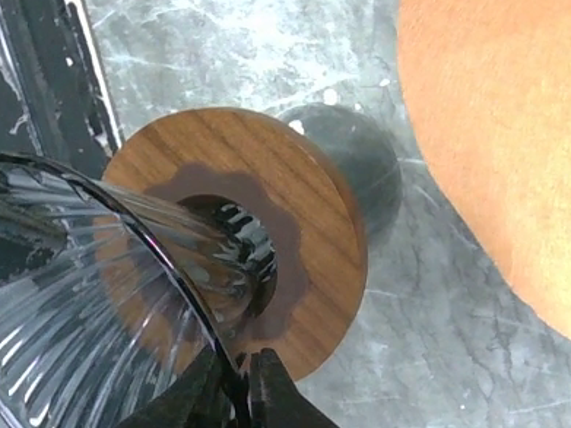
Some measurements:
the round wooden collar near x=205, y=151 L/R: Left
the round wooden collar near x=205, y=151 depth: 18.0 centimetres
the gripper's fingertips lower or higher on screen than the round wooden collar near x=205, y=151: Lower
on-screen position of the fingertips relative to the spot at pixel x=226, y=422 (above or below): Above
